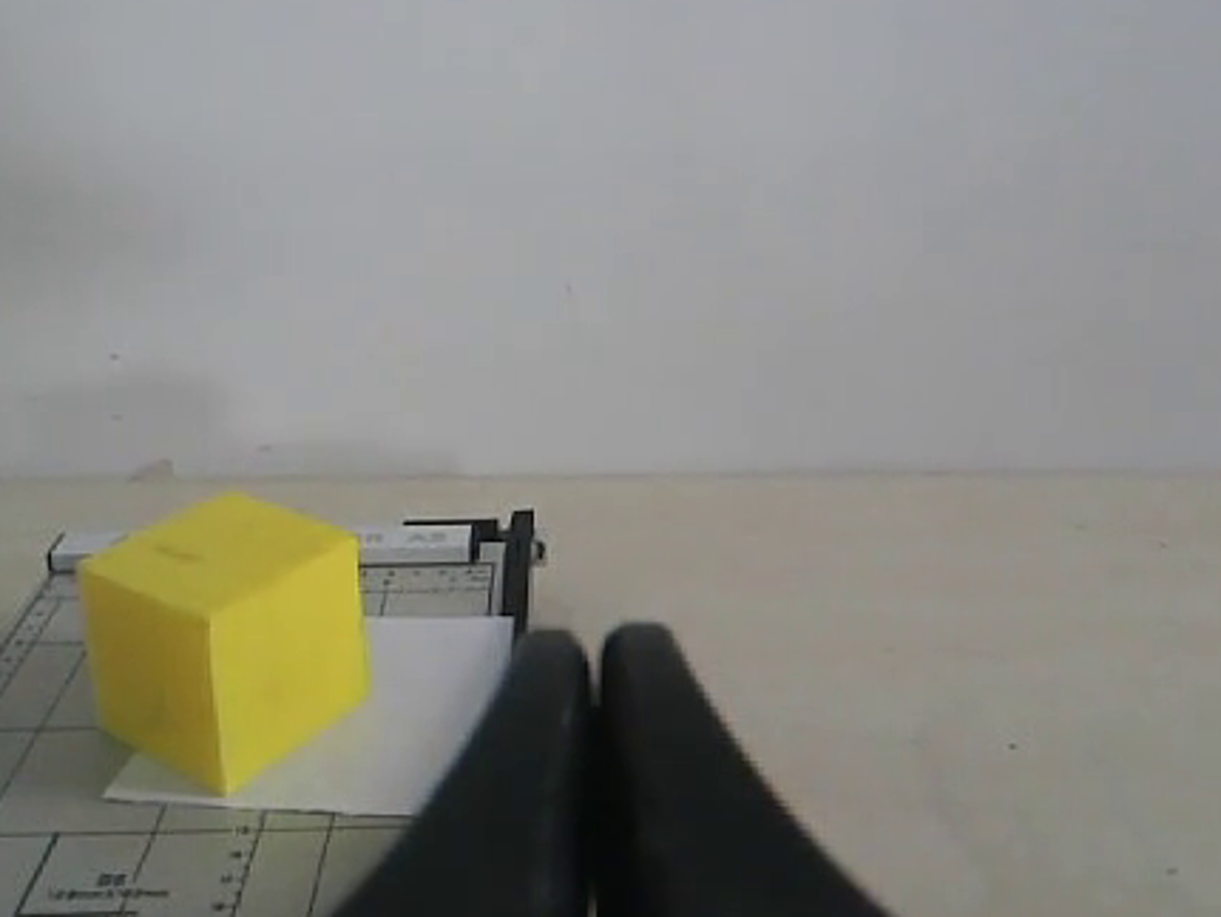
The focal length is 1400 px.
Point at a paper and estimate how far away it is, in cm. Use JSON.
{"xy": [401, 728], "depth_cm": 44.5}
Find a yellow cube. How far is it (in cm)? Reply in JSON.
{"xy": [228, 631], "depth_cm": 40.2}
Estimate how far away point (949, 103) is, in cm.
63.8
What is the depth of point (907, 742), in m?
0.50
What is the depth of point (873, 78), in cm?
63.4
